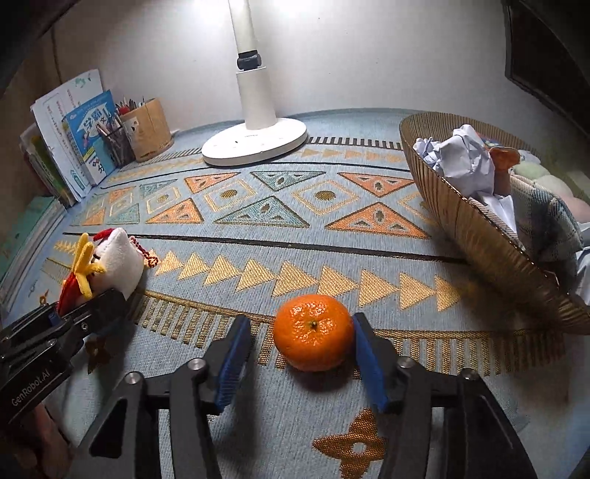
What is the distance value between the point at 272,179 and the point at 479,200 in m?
0.20

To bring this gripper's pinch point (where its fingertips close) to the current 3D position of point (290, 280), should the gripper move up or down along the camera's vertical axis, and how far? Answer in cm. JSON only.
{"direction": "up", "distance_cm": 2.2}

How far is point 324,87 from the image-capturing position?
298 mm

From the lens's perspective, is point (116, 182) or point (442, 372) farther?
point (116, 182)

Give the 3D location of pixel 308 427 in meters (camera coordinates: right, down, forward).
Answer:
(0.006, 0.085, 0.091)

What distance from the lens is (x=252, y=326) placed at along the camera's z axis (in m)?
0.13

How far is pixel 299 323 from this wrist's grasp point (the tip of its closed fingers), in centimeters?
3.2

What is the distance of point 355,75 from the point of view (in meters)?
0.27

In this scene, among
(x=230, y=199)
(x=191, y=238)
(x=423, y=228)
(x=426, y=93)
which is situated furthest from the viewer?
(x=426, y=93)

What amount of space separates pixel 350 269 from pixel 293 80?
0.35 m

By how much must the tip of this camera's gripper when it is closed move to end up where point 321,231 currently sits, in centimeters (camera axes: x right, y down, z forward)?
(1.8, -5.8, 4.6)

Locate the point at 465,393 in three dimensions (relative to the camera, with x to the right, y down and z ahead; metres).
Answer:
(0.058, 0.046, 0.051)

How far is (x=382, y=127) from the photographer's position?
12.04 inches

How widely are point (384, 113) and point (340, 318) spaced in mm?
367

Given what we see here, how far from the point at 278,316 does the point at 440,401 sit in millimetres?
81

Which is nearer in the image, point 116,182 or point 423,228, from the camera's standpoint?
point 423,228

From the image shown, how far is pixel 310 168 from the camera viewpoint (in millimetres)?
240

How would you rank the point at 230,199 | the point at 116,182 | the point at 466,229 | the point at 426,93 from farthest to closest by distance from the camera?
the point at 116,182
the point at 426,93
the point at 230,199
the point at 466,229

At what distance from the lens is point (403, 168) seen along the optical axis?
0.753 ft

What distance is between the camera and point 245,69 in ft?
0.78

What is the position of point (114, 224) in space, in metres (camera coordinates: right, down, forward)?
(-0.247, -0.047, 0.231)

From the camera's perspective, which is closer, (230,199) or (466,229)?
(466,229)

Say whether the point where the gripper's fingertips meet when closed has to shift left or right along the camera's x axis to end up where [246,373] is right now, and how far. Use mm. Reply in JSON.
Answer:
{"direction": "left", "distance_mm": 29}

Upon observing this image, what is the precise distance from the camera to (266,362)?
11.7 cm

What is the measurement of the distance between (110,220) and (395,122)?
0.47 m

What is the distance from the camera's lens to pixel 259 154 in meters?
0.25

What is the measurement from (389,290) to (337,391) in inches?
2.77
